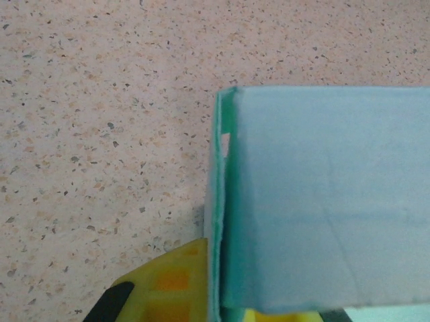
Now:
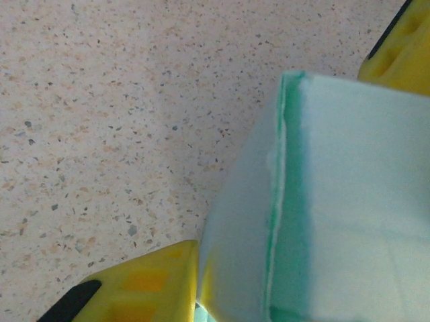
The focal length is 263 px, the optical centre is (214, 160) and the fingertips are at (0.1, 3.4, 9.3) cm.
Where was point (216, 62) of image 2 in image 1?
[277, 73]
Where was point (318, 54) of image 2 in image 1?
[368, 71]
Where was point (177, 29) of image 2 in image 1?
[241, 35]
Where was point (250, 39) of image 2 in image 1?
[307, 51]
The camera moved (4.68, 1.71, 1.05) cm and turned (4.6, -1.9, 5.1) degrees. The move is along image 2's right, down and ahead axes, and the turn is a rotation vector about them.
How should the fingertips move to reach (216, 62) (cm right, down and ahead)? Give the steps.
Same point in image 1: (277, 73)
Lens distortion: small
Corrected for the turn = (277, 73) rotated by (-4.6, 1.9, -5.1) degrees = (278, 90)
Shift in x = 278 - 216 = 62 px
Pixels from centre = 278 - 214 = 64 px
Depth = (focal length × move right - pixels from centre × move ahead) / shift = (263 × 4.68 - 64 × 1.05) / 62 = (1230.84 - 67.2) / 62 = 1163.64 / 62 = 18.8 cm
Right of the camera = (x - centre x) × depth / focal length = (216 - 214) × 18.8 / 263 = 0.1 cm
Down from the camera = (y - centre y) × depth / focal length = (62 - 160) × 18.8 / 263 = -7.0 cm
Offset = (right, down, depth) - fingertips = (0.1, -7.0, 18.8) - (0.1, 3.4, 9.3) = (0.0, -10.4, 9.5) cm
Would the fingertips close on that exact spot? no
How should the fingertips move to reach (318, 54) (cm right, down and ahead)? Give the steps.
Same point in image 1: (368, 71)
Lens distortion: small
Corrected for the turn = (368, 71) rotated by (-4.6, 1.9, -5.1) degrees = (368, 79)
Shift in x = 368 - 318 = 50 px
Pixels from centre = 368 - 214 = 154 px
Depth = (focal length × move right - pixels from centre × move ahead) / shift = (263 × 4.68 - 154 × 1.05) / 50 = (1230.84 - 161.7) / 50 = 1069.14 / 50 = 21.4 cm
Right of the camera ≈ 8.5 cm
Down from the camera ≈ -8.8 cm
Offset = (right, down, depth) - fingertips = (8.5, -8.8, 21.4) - (0.1, 3.4, 9.3) = (8.4, -12.2, 12.1) cm
Would the fingertips close on that exact spot? no
